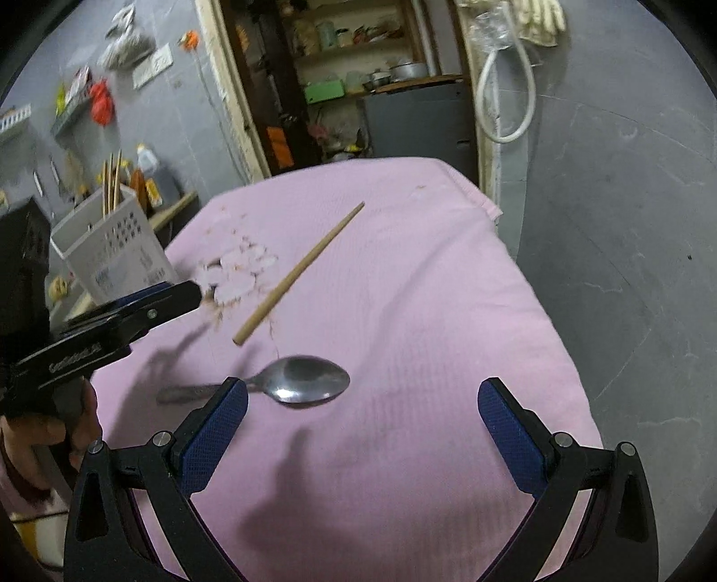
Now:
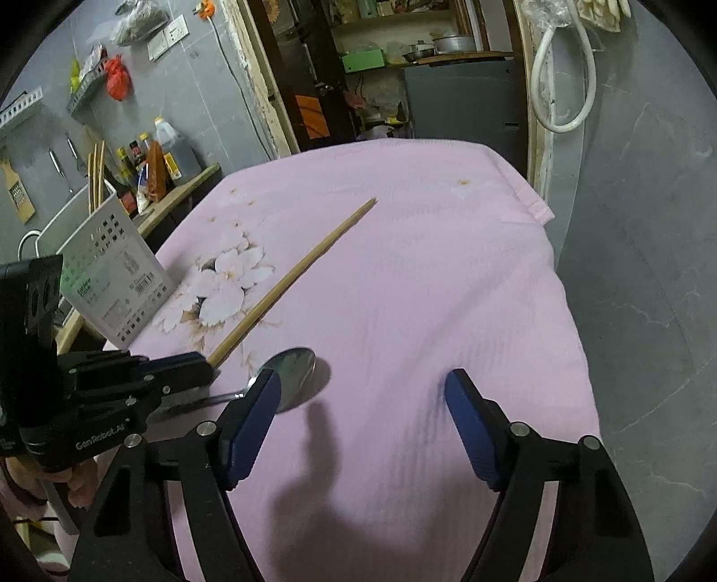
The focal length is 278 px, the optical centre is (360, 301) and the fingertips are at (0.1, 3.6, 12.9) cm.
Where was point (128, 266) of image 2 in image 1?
[143, 261]
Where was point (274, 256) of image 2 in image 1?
[275, 249]
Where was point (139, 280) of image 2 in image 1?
[152, 275]
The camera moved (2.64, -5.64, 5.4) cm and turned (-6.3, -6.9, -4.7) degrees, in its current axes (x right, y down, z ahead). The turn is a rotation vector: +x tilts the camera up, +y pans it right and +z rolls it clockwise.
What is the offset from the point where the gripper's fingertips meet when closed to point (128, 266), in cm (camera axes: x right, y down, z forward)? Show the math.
Same point in image 1: (143, 261)
Lens distortion: too large to triangulate
Estimated depth ≈ 20.7 cm
Right of the camera ≈ -23.8 cm
Down from the camera ≈ -3.7 cm
From the fingertips = (right, down, depth) - fingertips = (-23.8, -3.7, 20.7) - (0.1, 3.6, 12.9) = (-23.9, -7.3, 7.8) cm
If I closed now, would that point be between the fingertips? no
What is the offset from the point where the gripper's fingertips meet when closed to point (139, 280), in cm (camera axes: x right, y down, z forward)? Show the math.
Same point in image 1: (152, 275)
Lens distortion: too large to triangulate
Estimated depth ≈ 22.3 cm
Right of the camera ≈ -23.4 cm
Down from the camera ≈ -2.2 cm
From the fingertips = (right, down, depth) - fingertips = (-23.4, -2.2, 22.3) - (0.1, 3.6, 12.9) = (-23.5, -5.8, 9.4) cm
If I closed now, would that point be between the fingertips? no
